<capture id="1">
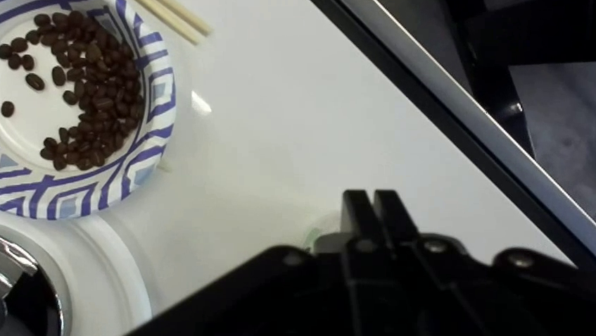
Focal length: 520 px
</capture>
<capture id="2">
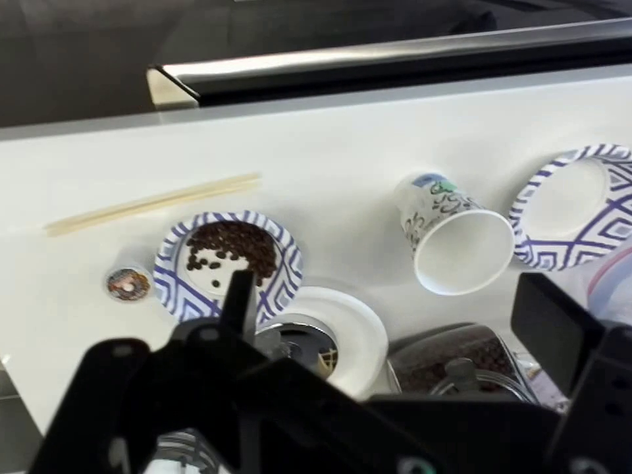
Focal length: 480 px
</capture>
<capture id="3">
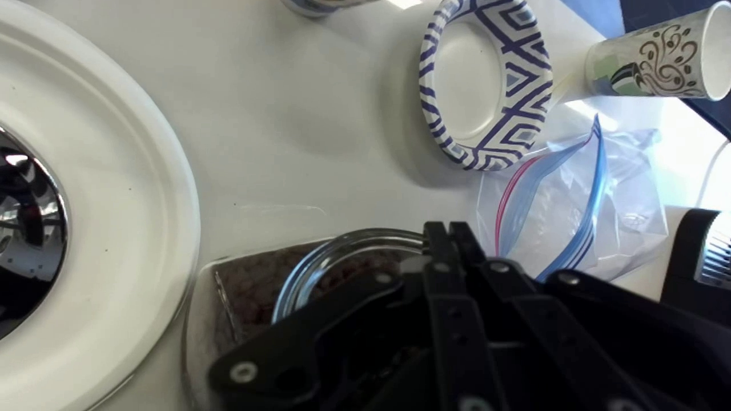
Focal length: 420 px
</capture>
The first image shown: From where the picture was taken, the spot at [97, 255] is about 34.1 centimetres away.
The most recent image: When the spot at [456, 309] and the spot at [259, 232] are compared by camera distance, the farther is the spot at [259, 232].
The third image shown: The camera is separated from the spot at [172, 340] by 26.4 centimetres.
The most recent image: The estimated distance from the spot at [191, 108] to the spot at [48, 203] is 9.1 centimetres.
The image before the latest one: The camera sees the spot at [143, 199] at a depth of 47.3 centimetres.
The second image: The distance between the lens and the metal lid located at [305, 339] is 58.5 centimetres.
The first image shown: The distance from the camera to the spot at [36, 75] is 31.8 centimetres.
